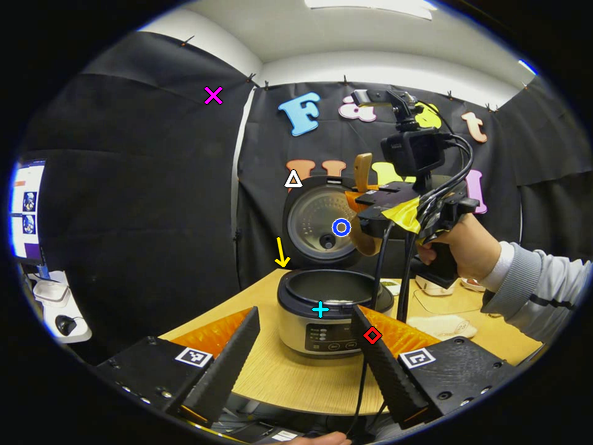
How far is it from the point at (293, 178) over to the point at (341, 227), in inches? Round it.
23
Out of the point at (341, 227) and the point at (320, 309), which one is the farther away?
point at (341, 227)
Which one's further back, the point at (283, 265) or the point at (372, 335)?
point at (283, 265)
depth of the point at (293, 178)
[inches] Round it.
38
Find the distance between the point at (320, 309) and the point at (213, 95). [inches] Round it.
44
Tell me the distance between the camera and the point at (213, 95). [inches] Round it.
29
